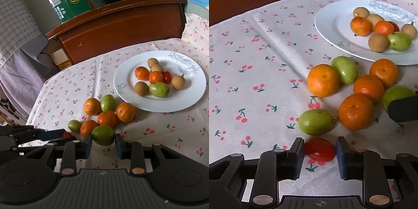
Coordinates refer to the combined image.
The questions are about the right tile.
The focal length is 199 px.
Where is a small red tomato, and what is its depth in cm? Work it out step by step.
Position in the image: (319, 149)
Opposite edges: (314, 161), (325, 139)
Size in pixels = sqrt((325 - 314)^2 + (161 - 139)^2) = 25 px
Real size: about 2.0 cm
Distance from the camera = focal length * real size / size in pixels = 199 * 2.0 / 25 = 15.9 cm
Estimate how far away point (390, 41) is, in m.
0.253
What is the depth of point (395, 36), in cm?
25.0
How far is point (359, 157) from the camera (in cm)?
10.3
